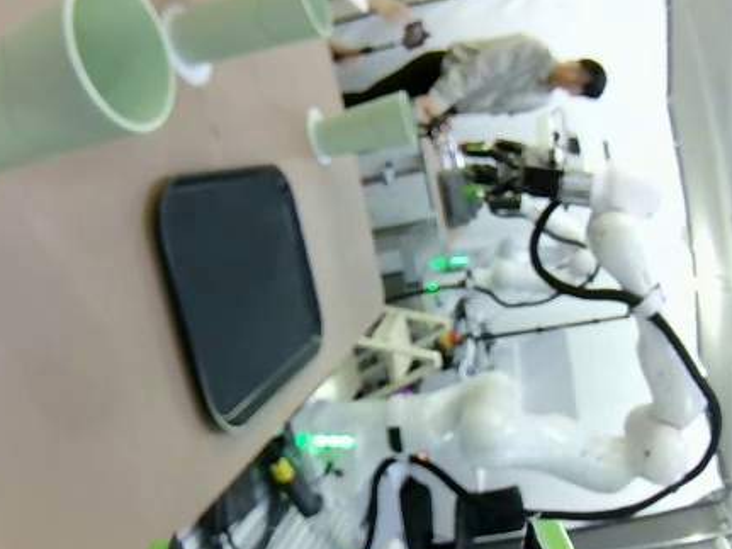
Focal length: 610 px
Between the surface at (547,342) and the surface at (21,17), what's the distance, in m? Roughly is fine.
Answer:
Best guess: 2.80 meters.
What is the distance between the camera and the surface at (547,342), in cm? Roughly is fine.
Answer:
290 centimeters, roughly.
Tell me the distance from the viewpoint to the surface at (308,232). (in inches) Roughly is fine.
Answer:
It's roughly 37 inches from the lens.
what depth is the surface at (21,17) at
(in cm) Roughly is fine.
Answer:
Estimated at 40 centimeters.
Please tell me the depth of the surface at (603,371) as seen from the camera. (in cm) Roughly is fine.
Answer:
323 centimeters, roughly.
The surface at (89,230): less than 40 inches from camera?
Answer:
Yep
